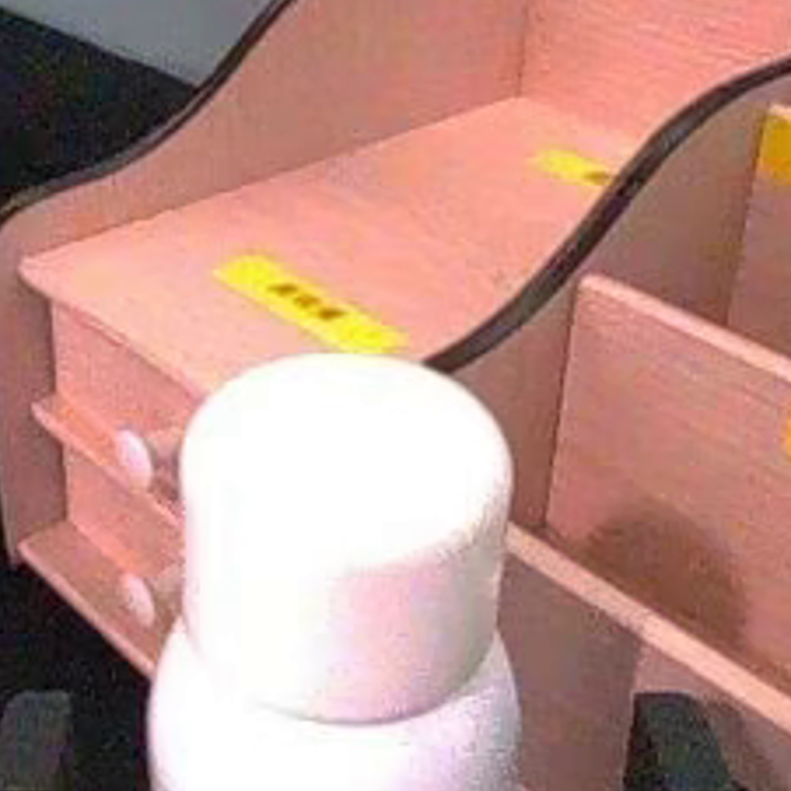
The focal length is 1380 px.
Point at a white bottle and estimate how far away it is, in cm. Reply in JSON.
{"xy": [334, 701], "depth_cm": 14.1}
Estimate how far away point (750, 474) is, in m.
0.24
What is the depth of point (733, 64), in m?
0.35
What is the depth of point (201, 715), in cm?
14.9
